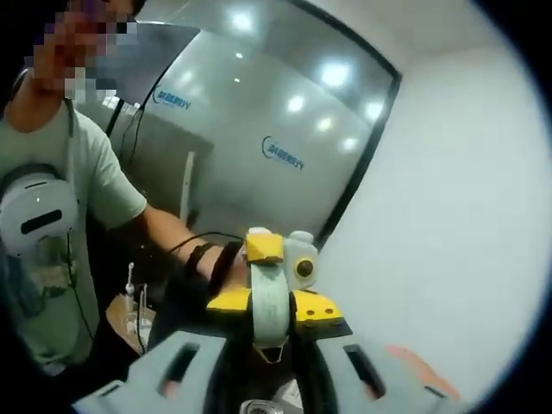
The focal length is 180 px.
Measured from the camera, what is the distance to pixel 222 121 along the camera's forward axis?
761 mm

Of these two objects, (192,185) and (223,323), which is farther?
(192,185)

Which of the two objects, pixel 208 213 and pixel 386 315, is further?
pixel 208 213

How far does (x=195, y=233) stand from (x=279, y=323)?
0.913m

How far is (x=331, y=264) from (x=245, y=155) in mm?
697

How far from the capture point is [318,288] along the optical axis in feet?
2.888

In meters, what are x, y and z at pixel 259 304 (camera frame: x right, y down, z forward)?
(-0.009, 0.054, 0.090)

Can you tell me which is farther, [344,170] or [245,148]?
[344,170]

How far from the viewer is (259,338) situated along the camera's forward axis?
3.30 inches

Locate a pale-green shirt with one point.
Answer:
(83,199)

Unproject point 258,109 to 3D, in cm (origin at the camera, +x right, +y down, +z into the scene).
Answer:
(-8.1, -46.0, 77.7)

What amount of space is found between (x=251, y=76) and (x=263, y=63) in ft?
0.336

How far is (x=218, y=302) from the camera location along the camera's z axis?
87mm

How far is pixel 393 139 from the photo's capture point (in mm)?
794

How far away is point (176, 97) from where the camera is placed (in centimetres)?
67.2

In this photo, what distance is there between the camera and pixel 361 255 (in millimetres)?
733

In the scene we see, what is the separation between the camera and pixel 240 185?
86.4cm
